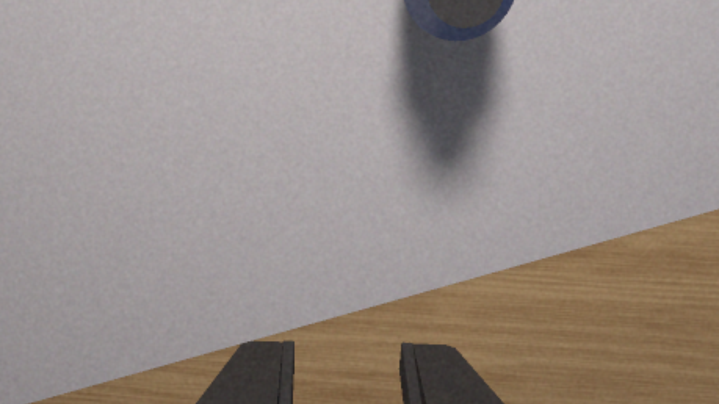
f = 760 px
Q: left or right of the gripper, point <287, 292>?
A: Left.
Q: What's the along-axis gap between the gripper tips and point <287, 292>, in centimetres? A rough figure will do.
A: Roughly 30 cm.
